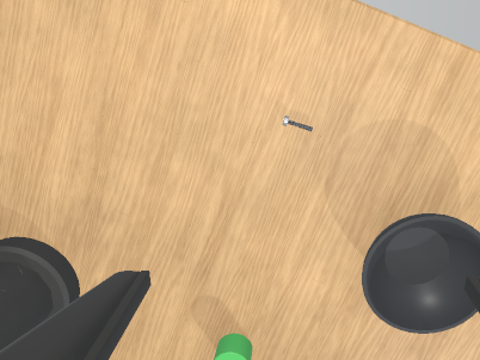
What's the offset between my fingertips and the cylinder, per axis of my own frame (millimetres)? Roughly is fine. Return JSON. Positive means right and down and forward. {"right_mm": -54, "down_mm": 203, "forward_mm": 193}
How much approach distance remains between the fingertips and the bowl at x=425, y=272 (millimetres)? Roughly is fine. Return JSON. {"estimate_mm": 214}
Measure how far the bolt is from the gripper's fingertips. Use millimetres. Roughly is fine. Return JSON. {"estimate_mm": 219}
How much lateral travel brings the tool tip in line with point x=192, y=224 (millimetres)? Roughly is fine. Return JSON. Positive means right. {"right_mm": -87}
Align with the bowl: left or right? Return JSON. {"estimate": "right"}
find the forward offset of point x=192, y=224 from the fingertips along the gripper's axis
Use millimetres. Roughly is fine. Return JSON. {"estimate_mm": 222}
